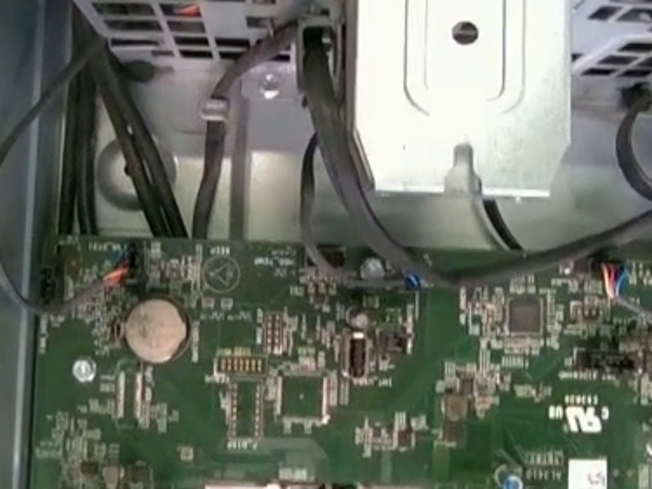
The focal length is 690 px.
Order the point at <439, 446> and the point at <595, 30> by distance to the camera: which is closest? The point at <595, 30>.
From this vantage point, how far off is the point at <122, 254> (centimeters)? ~21.0 cm.
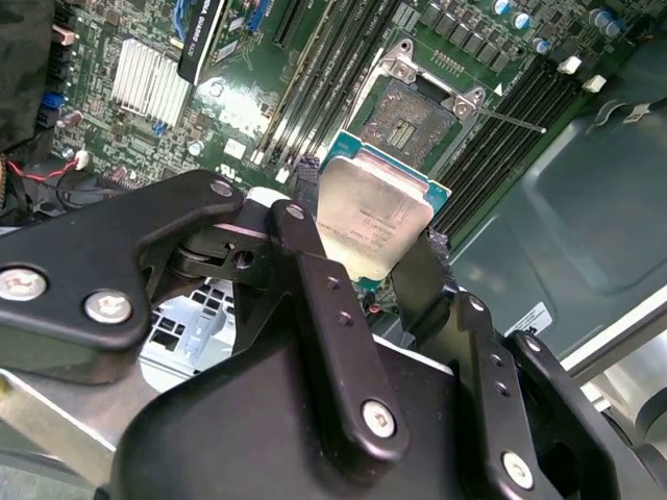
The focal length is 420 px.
Order the cpu at <372, 214> and the point at <186, 257> by distance to the camera: which is closest? The point at <186, 257>.
From this vantage point, how far off is the point at <131, 404> (centimeters)? ~6.2 cm.
